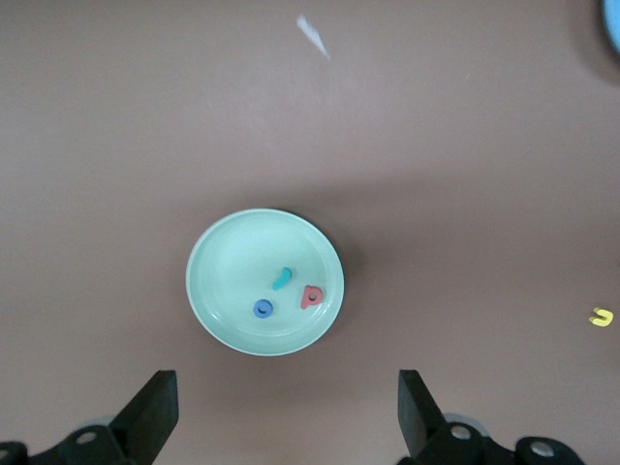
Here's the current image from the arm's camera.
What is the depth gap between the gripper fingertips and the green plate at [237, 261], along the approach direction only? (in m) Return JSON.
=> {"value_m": 0.325}
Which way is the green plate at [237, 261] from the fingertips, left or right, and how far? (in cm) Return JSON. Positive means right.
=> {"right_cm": -8.8}
